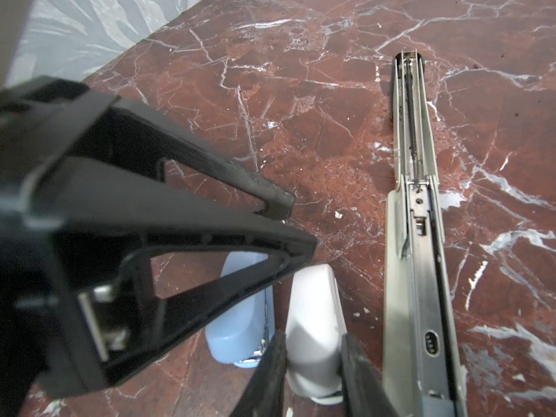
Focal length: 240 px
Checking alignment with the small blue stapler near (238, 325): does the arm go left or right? For the small blue stapler near (238, 325), it's left.
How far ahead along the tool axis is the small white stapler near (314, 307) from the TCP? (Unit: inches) Looks like 0.5 in.
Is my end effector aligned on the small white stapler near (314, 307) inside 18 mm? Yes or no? yes
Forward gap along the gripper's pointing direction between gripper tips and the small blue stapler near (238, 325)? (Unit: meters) About 0.015 m along the axis.
